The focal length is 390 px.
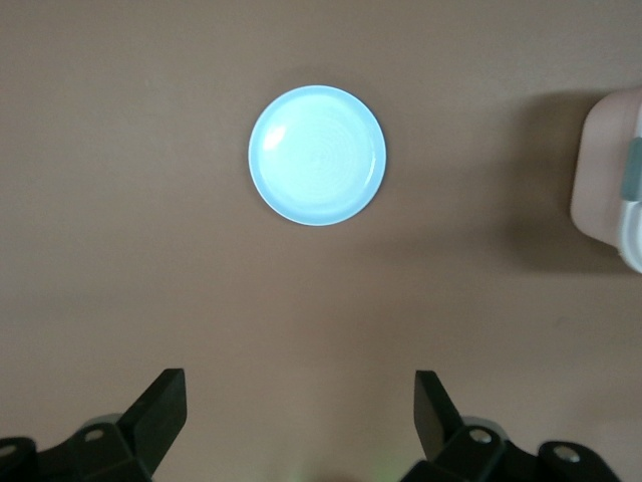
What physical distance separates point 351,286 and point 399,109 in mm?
262

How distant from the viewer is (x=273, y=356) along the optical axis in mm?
618

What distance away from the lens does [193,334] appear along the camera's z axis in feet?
1.999

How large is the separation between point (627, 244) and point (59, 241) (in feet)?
2.433

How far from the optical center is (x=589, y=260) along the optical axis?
0.578m

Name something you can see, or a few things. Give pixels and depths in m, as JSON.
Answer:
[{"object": "light blue plate", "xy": [317, 154], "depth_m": 0.537}]

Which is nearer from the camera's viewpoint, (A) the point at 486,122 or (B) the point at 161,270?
(A) the point at 486,122

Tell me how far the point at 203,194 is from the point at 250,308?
0.186m

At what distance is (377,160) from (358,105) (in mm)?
76

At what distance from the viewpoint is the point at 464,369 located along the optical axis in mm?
622

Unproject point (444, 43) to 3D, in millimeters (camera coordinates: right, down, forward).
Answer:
(159, -266, 509)

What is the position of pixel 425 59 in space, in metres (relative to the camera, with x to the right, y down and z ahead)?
(0.135, -0.247, 0.514)

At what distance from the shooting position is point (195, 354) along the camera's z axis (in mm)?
618

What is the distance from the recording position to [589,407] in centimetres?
63.7

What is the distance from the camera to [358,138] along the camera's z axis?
52.9 cm

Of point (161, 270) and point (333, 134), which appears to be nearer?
point (333, 134)

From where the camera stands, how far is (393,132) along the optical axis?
53.6cm
